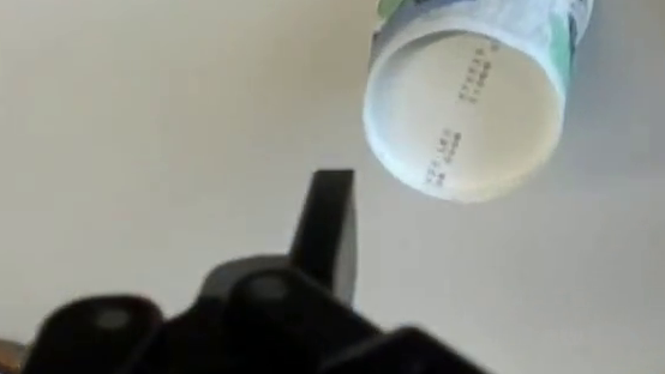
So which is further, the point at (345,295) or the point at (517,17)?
point at (517,17)
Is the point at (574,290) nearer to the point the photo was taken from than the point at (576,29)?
no
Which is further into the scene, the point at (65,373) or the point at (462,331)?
point at (462,331)
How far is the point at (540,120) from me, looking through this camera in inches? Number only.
10.0
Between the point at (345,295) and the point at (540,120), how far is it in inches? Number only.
5.3
